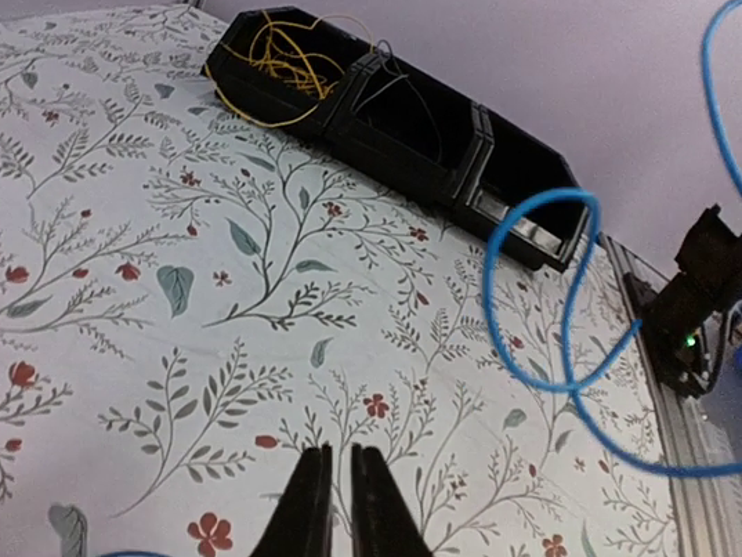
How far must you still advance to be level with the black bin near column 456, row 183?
11.7 inches
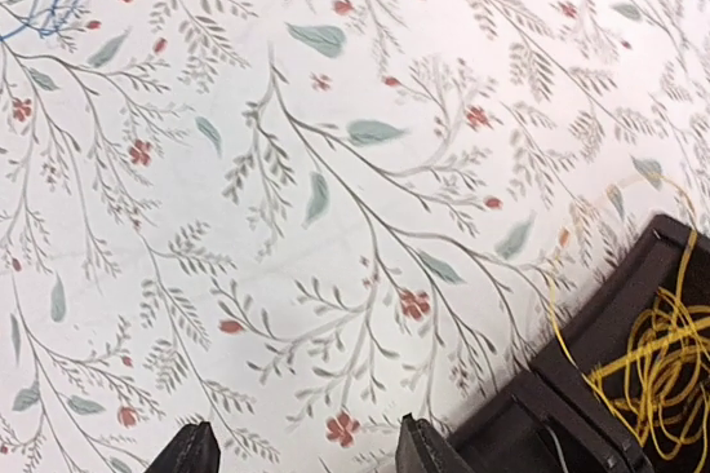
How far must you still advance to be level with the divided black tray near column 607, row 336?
2.7 inches
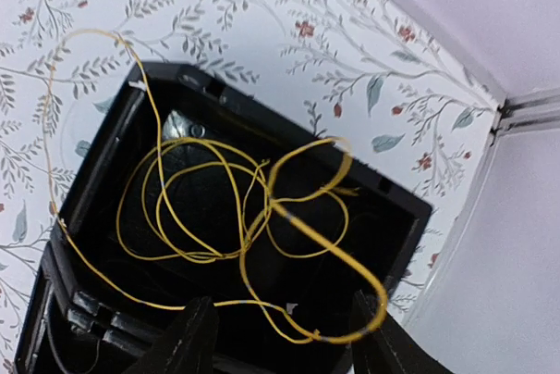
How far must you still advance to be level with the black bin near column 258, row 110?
2.8 inches
